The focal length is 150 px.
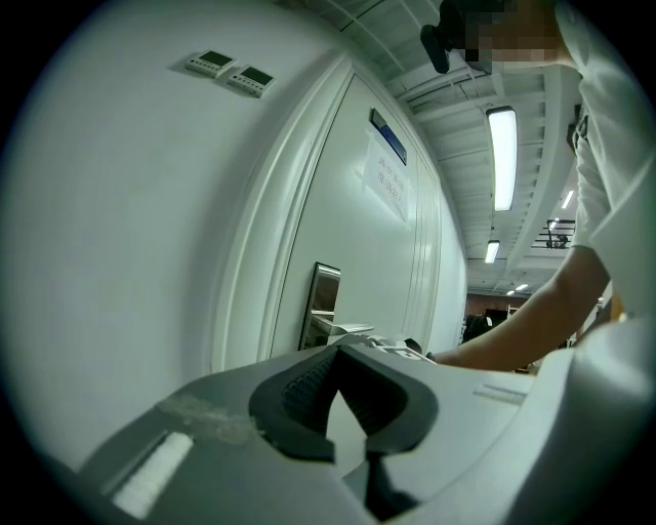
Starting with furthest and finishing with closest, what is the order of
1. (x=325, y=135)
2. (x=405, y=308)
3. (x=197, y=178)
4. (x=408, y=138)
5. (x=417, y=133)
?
1. (x=417, y=133)
2. (x=408, y=138)
3. (x=405, y=308)
4. (x=325, y=135)
5. (x=197, y=178)

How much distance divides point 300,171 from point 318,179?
0.049m

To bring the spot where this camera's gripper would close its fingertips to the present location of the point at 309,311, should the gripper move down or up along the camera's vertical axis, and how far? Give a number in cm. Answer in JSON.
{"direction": "down", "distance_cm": 4.3}

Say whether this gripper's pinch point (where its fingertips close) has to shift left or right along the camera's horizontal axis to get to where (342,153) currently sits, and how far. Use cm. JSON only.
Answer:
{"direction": "right", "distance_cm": 2.7}

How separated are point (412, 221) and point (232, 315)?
0.728m

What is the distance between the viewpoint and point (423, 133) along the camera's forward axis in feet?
3.010

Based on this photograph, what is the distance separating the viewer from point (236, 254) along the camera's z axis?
203mm

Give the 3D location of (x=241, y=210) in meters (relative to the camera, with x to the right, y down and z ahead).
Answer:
(-0.135, -0.082, 0.211)

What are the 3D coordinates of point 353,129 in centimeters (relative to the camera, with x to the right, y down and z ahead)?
(7.2, -42.1, 39.2)

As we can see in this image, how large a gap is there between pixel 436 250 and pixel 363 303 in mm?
761

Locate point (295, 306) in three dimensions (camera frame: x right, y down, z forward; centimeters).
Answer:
(-6.8, 8.3, 29.8)

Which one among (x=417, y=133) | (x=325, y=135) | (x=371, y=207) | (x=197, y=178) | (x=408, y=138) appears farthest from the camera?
(x=417, y=133)

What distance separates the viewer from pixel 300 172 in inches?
11.19

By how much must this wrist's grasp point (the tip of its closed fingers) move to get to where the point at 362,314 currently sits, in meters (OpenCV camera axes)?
(0.085, 0.091, 0.318)

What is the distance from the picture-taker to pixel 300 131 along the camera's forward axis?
0.264 metres

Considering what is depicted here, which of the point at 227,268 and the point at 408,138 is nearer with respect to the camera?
the point at 227,268

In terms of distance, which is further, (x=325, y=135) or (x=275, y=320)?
(x=325, y=135)

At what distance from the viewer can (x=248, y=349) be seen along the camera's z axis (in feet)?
0.737

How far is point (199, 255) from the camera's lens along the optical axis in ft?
0.605

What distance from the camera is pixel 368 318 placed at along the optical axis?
44.9cm

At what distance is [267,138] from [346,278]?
35.0 cm

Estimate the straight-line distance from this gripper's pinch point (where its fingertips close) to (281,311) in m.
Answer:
0.199

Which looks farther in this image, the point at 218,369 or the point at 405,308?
the point at 405,308

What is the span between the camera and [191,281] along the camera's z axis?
177mm

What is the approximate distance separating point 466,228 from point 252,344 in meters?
2.935

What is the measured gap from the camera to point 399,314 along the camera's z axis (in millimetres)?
580

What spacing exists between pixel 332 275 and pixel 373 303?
0.654 feet
